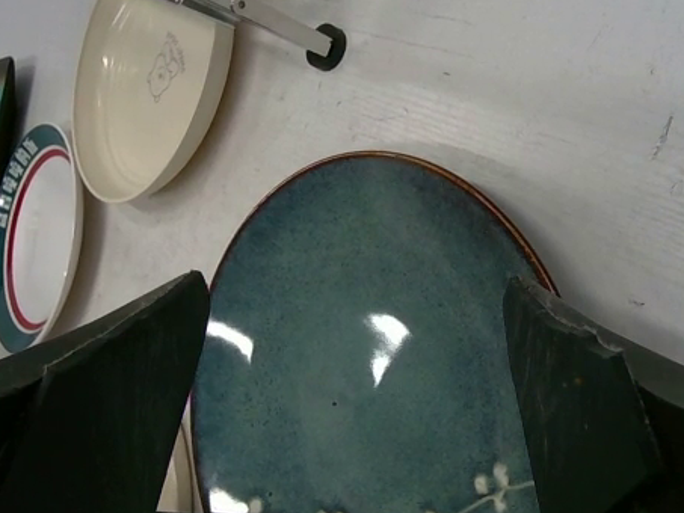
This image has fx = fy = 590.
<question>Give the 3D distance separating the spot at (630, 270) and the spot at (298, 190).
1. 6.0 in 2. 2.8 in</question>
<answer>1</answer>
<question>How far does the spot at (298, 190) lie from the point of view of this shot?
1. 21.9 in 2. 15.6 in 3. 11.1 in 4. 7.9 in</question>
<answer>3</answer>
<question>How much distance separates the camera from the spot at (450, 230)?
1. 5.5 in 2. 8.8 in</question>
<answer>2</answer>
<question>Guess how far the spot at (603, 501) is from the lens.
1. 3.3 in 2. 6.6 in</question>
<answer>1</answer>
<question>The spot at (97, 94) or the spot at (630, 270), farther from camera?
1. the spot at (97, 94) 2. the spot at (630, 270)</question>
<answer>1</answer>
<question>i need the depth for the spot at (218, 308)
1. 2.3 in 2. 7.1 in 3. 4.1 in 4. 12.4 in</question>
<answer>4</answer>
